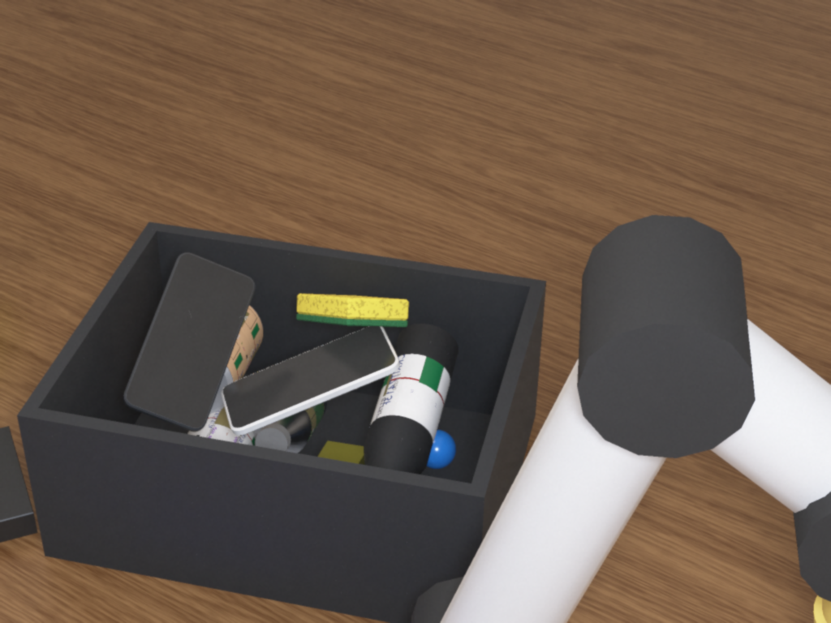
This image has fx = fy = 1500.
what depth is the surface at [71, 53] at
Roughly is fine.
2.1 m

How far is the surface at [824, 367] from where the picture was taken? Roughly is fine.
1.6 m

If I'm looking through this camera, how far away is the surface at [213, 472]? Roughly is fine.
1.2 m

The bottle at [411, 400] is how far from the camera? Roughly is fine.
1.4 m

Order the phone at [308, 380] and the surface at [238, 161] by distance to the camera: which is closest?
The phone at [308, 380]

